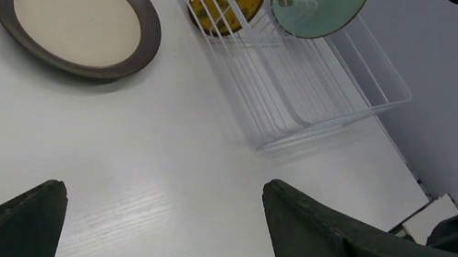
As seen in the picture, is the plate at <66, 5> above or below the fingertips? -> above
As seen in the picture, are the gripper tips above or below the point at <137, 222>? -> above
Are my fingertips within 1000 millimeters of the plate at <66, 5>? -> yes
